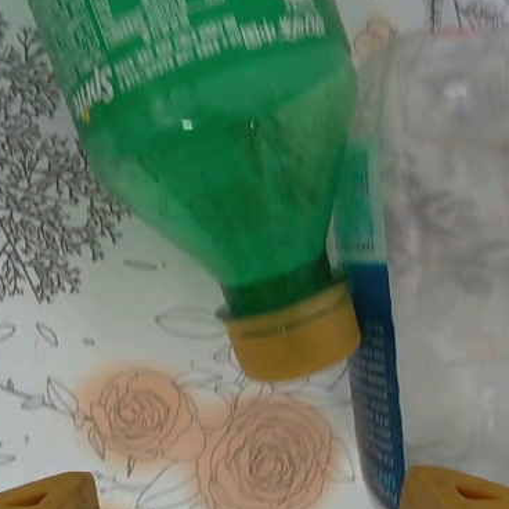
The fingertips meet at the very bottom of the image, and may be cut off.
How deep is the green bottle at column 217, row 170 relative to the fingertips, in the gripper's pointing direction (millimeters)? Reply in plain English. Roughly 35 mm ahead of the tips.
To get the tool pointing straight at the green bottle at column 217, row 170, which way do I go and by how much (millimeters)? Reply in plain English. Move 6 mm left and 48 mm up.
